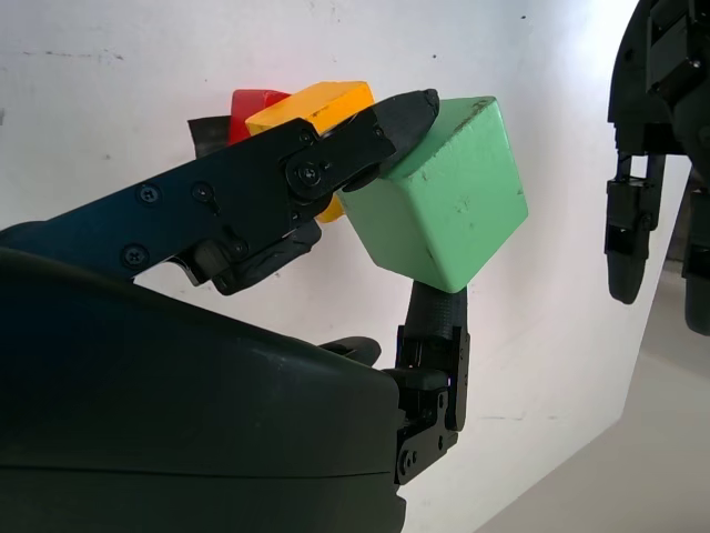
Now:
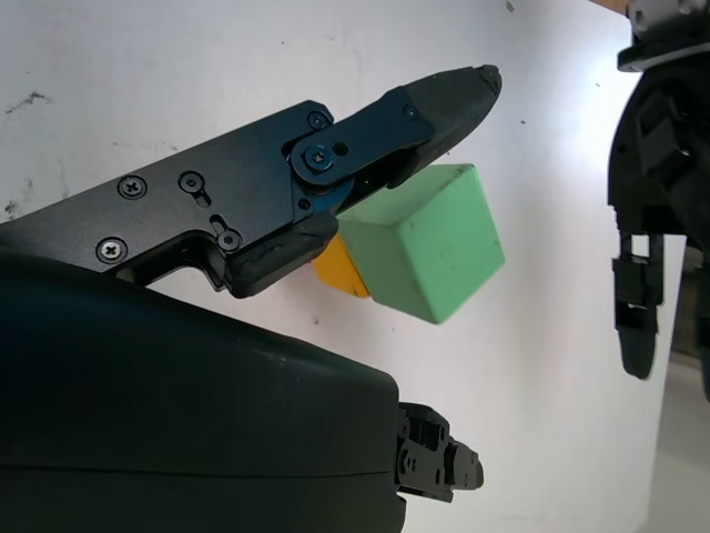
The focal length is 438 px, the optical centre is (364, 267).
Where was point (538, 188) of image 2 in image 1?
[536, 96]
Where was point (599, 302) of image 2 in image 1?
[594, 218]
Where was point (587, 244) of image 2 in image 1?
[586, 158]
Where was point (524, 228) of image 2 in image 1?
[518, 141]
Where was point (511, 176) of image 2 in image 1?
[507, 82]
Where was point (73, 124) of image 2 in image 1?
out of view
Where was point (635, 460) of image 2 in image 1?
[615, 367]
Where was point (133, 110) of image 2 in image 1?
[64, 10]
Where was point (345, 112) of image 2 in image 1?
[316, 10]
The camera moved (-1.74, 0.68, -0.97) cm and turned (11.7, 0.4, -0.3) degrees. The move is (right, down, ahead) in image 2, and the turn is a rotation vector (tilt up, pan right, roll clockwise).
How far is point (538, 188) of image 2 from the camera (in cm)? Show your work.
Same point in image 1: (536, 96)
Lens distortion: small
With the camera's turn undone = (536, 96) rotated by (-11.7, -0.4, 0.3) degrees = (524, 194)
Shift in x = 524 − 538 = -14 px
Pixels from centre = 524 − 364 = 160 px
Depth = (focal length × move right − pixels from centre × move ahead) / shift = (438 × (-1.74) − 160 × (-0.97)) / (-14) = (-762.12 − (-155.2)) / (-14) = -606.92 / (-14) = 43.4 cm
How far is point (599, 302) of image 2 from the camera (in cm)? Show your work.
Same point in image 1: (594, 218)
Lens distortion: small
With the camera's turn undone = (594, 218) rotated by (-11.7, -0.4, 0.3) degrees = (590, 309)
Shift in x = 590 − 599 = -9 px, too small to triangulate
Estimated depth ≈ 54.4 cm
